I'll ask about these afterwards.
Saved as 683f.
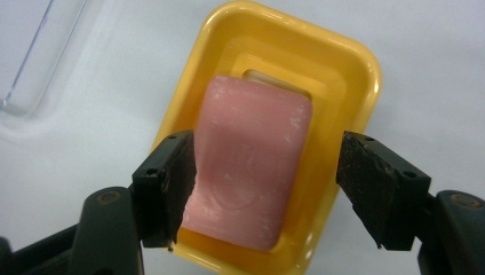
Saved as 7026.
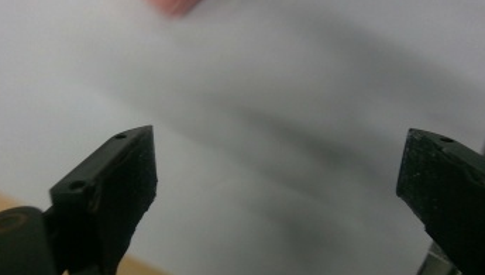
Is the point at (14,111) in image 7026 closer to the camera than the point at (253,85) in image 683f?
no
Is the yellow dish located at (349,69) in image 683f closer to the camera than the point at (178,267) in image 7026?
yes
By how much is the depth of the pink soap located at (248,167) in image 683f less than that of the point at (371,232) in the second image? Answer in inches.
1.1
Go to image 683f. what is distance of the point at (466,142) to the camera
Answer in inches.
5.9
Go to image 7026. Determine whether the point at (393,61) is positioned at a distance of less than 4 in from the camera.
no
